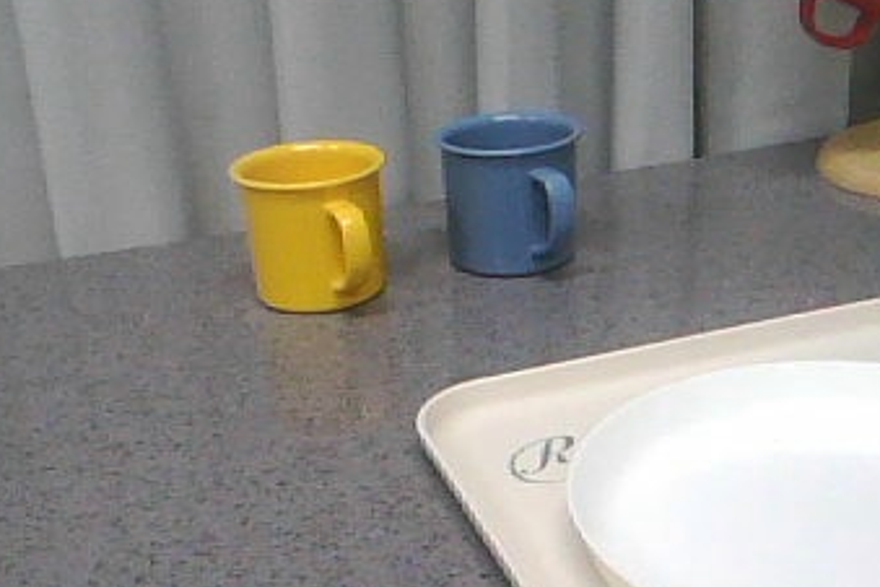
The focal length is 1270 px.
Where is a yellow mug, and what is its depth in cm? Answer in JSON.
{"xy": [307, 190], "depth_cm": 60.0}
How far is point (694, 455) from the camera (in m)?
0.467
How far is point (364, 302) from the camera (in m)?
0.643
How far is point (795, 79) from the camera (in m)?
0.824
